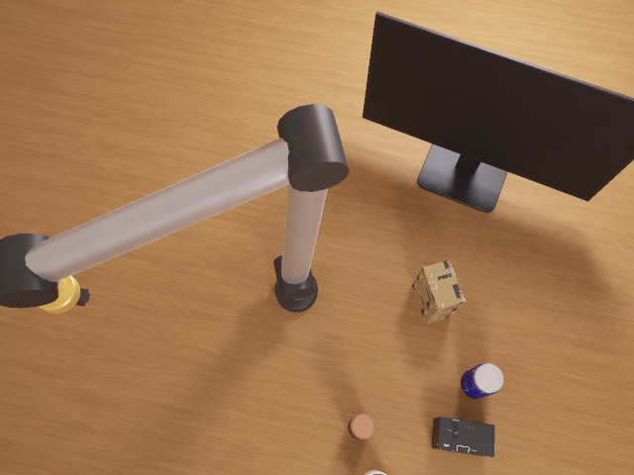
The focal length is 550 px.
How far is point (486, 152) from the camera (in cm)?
137.1
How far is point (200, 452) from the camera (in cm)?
126.4
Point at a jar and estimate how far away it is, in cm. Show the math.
Pixel: (481, 381)
Edges: (475, 367), (489, 395)
Apparent size = sqrt((489 - 475)**2 + (395 - 367)**2) = 31 px
Real size ~ 6.5 cm
Depth = focal length * real size / apparent size = 550 * 6.5 / 31 = 115.3 cm
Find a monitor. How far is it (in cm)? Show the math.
Pixel: (493, 116)
Edges: (365, 89), (617, 174)
Apparent size = sqrt((617 - 365)**2 + (174 - 89)**2) = 266 px
Real size ~ 61.0 cm
Depth = focal length * real size / apparent size = 550 * 61.0 / 266 = 126.1 cm
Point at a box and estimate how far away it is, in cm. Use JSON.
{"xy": [438, 292], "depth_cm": 123.0}
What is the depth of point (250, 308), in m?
1.385
